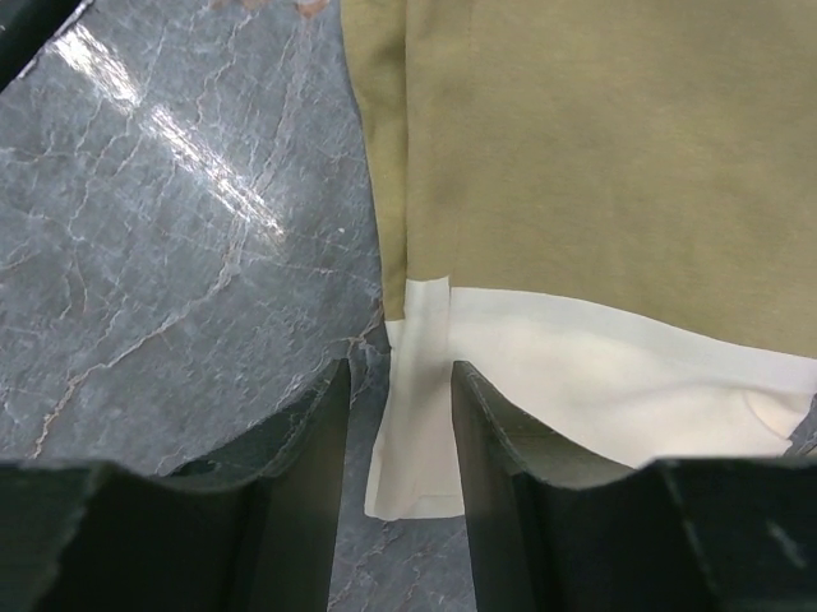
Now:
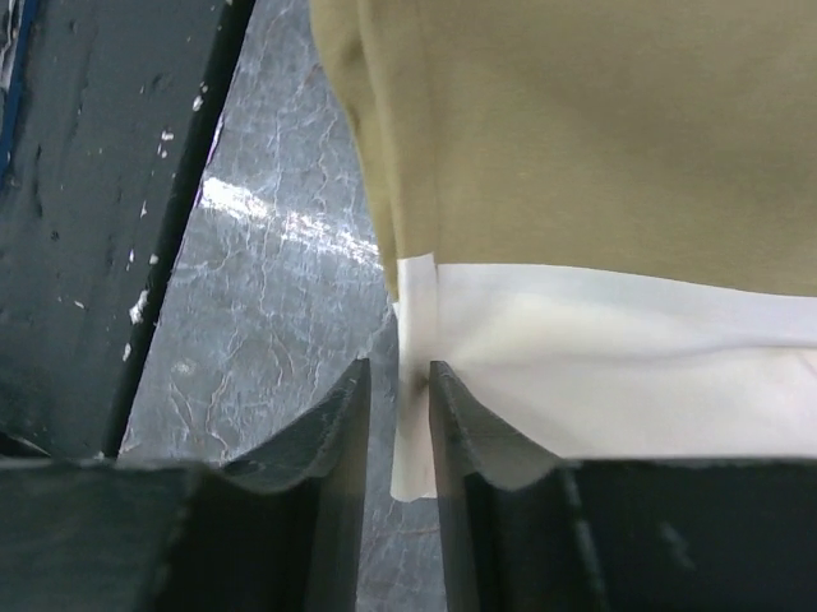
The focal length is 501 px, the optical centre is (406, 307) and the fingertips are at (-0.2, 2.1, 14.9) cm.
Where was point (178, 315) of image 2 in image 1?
out of view
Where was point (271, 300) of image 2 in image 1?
[85, 223]
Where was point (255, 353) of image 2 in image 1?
[43, 275]
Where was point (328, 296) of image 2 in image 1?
[156, 245]
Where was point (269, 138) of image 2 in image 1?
[148, 46]
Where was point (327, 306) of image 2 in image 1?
[151, 255]
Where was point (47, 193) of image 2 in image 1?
out of view
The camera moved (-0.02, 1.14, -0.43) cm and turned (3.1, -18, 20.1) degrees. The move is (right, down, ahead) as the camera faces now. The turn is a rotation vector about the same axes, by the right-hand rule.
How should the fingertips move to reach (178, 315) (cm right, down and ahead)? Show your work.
Same point in image 1: out of view, so can't triangulate
Depth ≈ 17.3 cm
Right of the camera = (x − centre x) × depth / focal length = (178 − 406) × 17.3 / 501 = -7.9 cm
Down from the camera = (y − centre y) × depth / focal length = (315 − 307) × 17.3 / 501 = 0.3 cm
Offset = (right, down, depth) − fingertips = (-7.9, 0.3, 17.3) − (-0.2, 2.1, 14.9) = (-7.7, -1.8, 2.4) cm
Would closing now pinch that exact spot? no
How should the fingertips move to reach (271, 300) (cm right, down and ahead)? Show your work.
Same point in image 1: (85, 223)
Lens distortion: small
With the camera's turn undone = (85, 223) rotated by (-3.1, 18, -20.1) degrees = (270, 334)
Disparity in y = 334 − 300 = 34 px
Pixels from centre = 334 − 307 = 27 px
Depth = (focal length × move down − pixels from centre × move ahead) / disparity = (501 × 1.14 − 27 × (-0.43)) / 34 = (571.14 − (-11.61)) / 34 = 582.75 / 34 = 17.1 cm
Right of the camera = (x − centre x) × depth / focal length = (271 − 406) × 17.1 / 501 = -4.6 cm
Down from the camera = (y − centre y) × depth / focal length = (300 − 307) × 17.1 / 501 = -0.2 cm
Offset = (right, down, depth) − fingertips = (-4.6, -0.2, 17.1) − (-0.2, 2.1, 14.9) = (-4.4, -2.3, 2.2) cm
Would closing now pinch that exact spot? no
